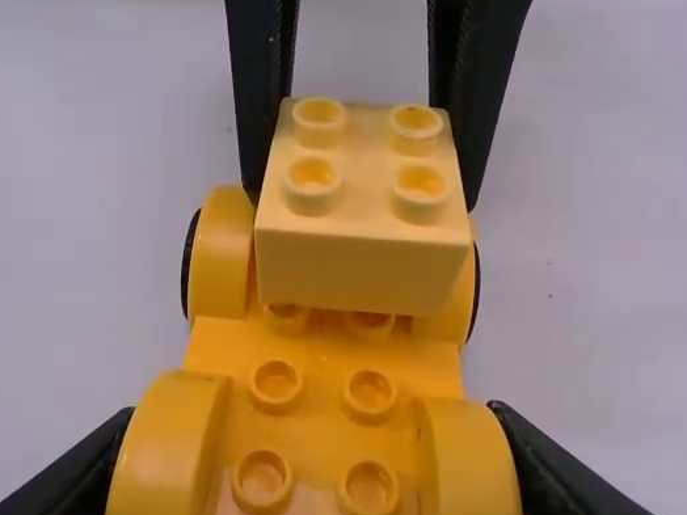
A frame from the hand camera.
<question>What offset, measured in the gripper's frame, separates the fingertips from the block near (362, 229) (cm)? Use a full sentence.</question>
<answer>I can touch the block near (362, 229) with my fingertips by moving 0.8 cm right, 4.1 cm up and 0.1 cm forward.</answer>
